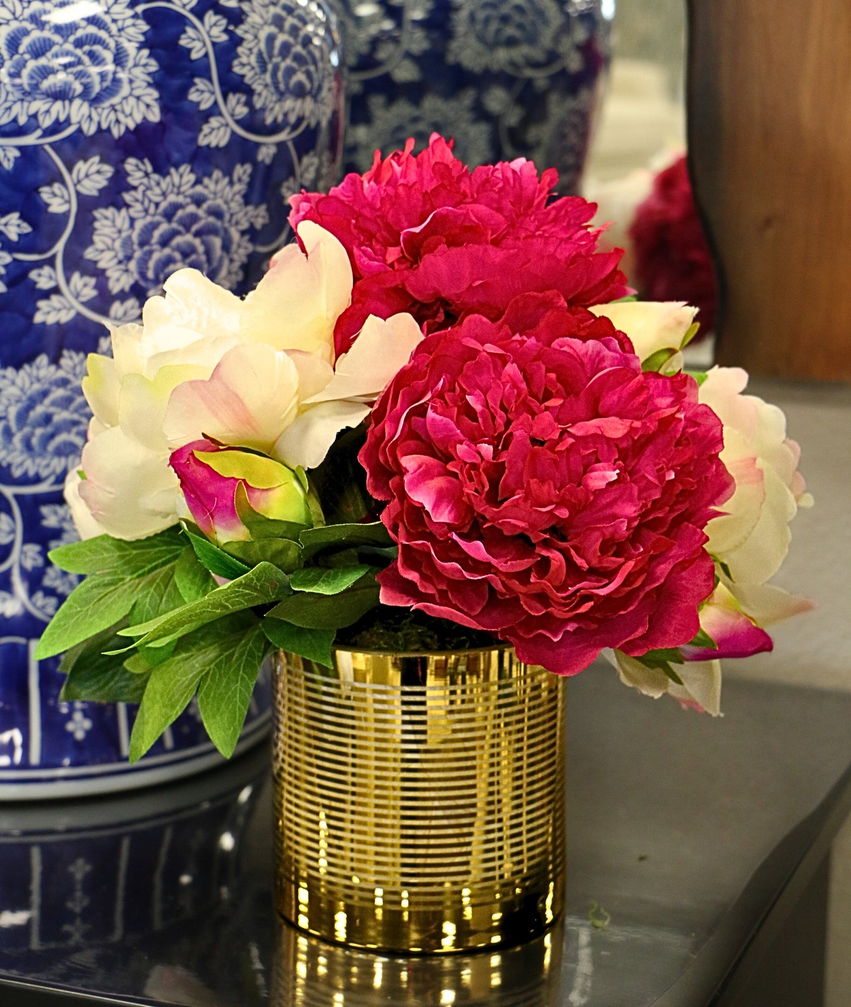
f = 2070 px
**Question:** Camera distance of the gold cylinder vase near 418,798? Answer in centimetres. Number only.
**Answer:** 85.8

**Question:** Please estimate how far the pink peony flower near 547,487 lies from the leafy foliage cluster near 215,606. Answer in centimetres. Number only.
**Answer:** 14.0

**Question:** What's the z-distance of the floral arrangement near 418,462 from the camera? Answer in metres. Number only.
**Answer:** 0.764

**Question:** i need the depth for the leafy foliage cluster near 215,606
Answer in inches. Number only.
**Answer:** 31.4

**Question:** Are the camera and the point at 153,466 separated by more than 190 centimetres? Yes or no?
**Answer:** no

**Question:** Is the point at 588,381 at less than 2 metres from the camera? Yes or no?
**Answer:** yes

